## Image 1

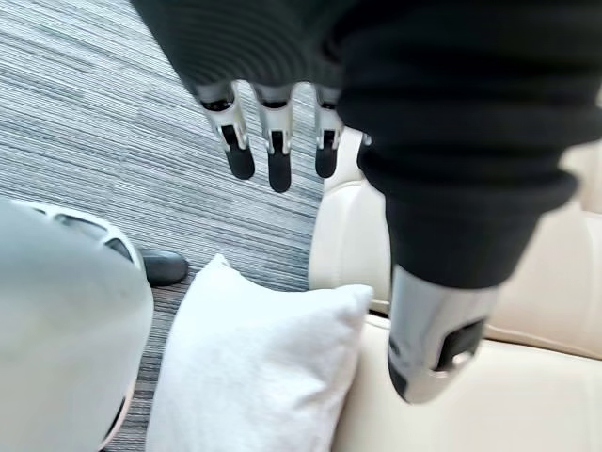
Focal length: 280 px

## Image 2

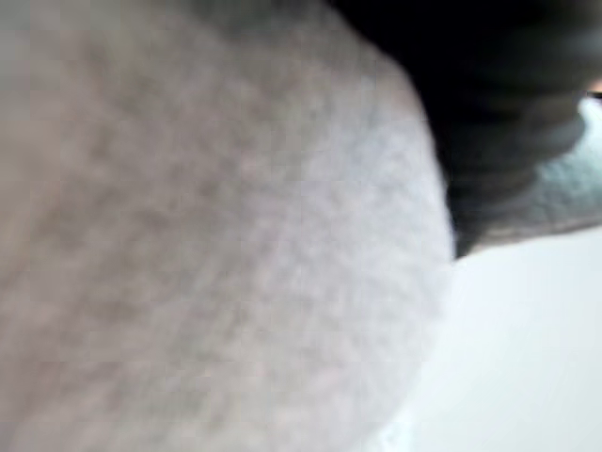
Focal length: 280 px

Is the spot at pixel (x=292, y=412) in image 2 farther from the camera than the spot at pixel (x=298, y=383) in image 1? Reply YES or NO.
NO
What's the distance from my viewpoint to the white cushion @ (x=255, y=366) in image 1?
27.0 cm
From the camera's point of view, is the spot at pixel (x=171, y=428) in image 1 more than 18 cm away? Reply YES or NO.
YES
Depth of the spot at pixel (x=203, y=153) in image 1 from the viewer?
58.8 cm
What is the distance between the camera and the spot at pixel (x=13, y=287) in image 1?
13.8 cm
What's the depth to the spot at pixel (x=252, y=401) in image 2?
5.2 cm
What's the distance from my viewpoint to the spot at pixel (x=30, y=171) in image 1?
47.5 cm
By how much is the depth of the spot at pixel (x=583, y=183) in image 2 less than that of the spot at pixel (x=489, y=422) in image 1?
21.0 cm
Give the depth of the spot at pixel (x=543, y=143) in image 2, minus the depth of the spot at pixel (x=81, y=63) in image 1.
-46.6 cm
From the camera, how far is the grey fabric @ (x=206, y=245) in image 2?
4.8 cm
